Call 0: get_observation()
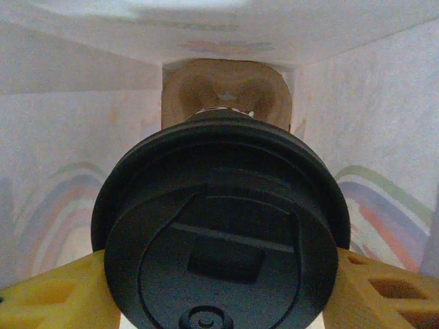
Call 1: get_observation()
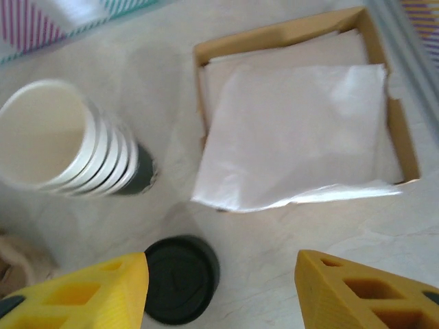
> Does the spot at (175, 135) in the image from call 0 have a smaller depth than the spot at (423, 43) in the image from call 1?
Yes
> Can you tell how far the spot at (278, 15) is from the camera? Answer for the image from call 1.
39.3 centimetres
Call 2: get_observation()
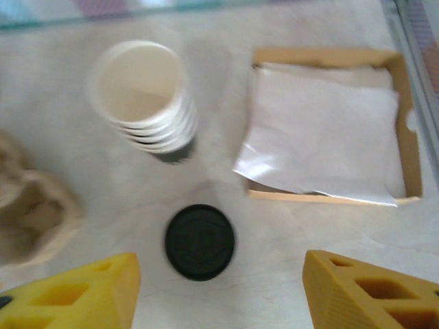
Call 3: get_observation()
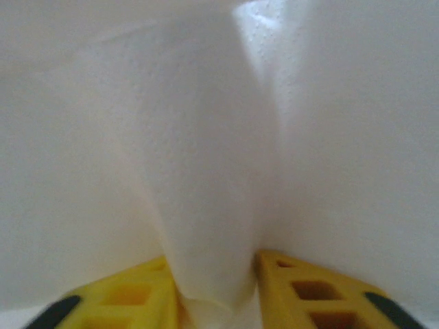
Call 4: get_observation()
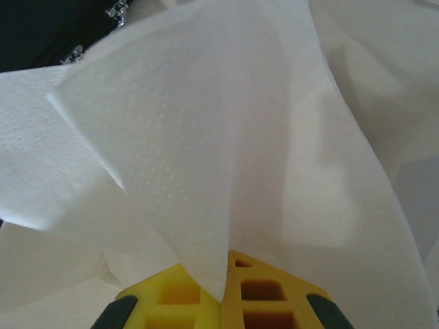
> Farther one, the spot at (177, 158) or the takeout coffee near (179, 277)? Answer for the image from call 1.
The spot at (177, 158)
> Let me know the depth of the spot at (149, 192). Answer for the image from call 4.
6.7 centimetres
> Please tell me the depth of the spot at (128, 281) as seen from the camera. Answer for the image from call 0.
7.3 centimetres
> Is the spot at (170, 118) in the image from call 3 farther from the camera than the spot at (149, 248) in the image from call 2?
No
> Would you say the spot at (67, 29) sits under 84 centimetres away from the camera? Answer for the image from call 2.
Yes
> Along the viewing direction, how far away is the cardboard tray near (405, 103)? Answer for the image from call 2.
37.0 centimetres
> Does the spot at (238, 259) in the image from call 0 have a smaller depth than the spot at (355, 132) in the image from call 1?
Yes
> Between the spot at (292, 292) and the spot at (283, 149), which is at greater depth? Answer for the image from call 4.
The spot at (283, 149)
